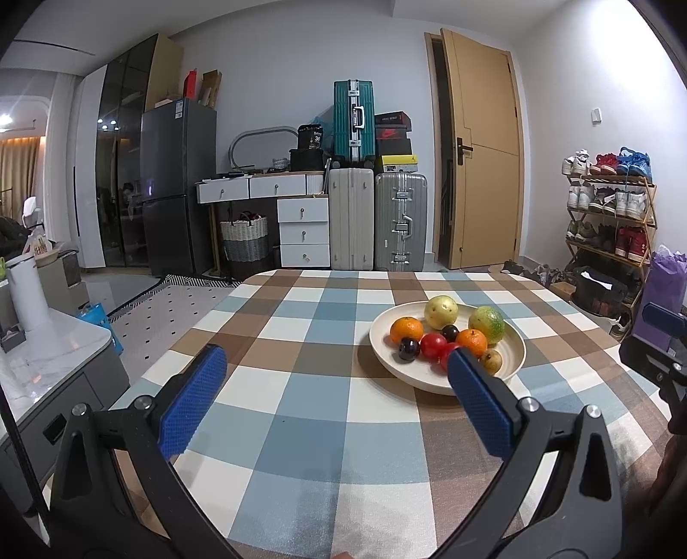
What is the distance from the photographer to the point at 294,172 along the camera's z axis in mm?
1694

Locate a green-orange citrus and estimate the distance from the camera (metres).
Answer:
[486,324], 0.284 metres

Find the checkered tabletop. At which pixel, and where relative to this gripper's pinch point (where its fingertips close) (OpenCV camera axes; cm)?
(301, 413), offset (-3.2, 9.7, 8.6)

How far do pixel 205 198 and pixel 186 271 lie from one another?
62.6cm

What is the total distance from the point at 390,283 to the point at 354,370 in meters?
0.29

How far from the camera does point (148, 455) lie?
1.58 inches

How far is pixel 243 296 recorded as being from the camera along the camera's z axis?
0.48 metres

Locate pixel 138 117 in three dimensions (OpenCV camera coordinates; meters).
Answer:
(-1.792, -1.379, 1.588)

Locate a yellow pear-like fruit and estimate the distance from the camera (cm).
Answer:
(441, 311), 32.5 cm

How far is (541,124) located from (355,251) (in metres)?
2.14

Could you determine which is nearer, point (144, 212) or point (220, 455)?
point (220, 455)

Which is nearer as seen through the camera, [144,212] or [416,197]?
[416,197]

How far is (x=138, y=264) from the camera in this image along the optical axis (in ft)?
6.65

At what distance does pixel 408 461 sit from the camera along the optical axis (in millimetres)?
160

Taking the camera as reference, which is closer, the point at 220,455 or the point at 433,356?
the point at 220,455

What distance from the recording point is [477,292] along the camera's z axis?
48.4 cm

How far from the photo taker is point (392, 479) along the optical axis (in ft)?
0.48

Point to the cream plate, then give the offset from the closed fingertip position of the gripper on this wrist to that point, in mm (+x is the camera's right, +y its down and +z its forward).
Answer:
(387, 365), offset (51, 61, 119)

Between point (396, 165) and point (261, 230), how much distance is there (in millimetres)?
1070

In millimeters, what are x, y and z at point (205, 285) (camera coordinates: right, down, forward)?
(-960, 117, 1779)

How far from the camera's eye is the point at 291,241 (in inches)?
71.70
